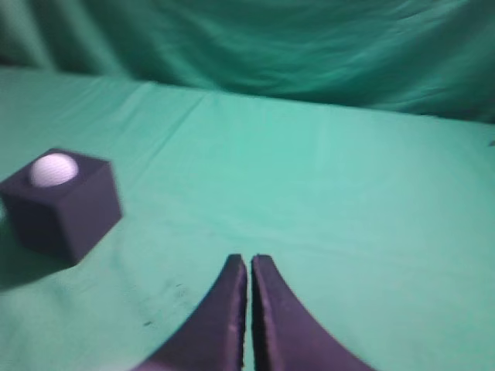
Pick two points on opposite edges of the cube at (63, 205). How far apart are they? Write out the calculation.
Actual size ≈ 12.1 cm
Endpoints: (17, 237), (112, 173)
Size in pixels = √((112 - 17)² + (237 - 173)²) = 115 px
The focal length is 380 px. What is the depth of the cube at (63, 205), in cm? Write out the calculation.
Depth = focal length × actual size / size in pixels = 380 × 12.1 / 115 = 40.0 cm
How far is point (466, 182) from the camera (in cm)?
51.3
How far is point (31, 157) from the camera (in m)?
0.575
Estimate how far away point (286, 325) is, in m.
0.077
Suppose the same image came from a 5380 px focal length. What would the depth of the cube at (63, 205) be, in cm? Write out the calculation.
Depth = focal length × actual size / size in pixels = 5380 × 12.1 / 115 = 566.1 cm
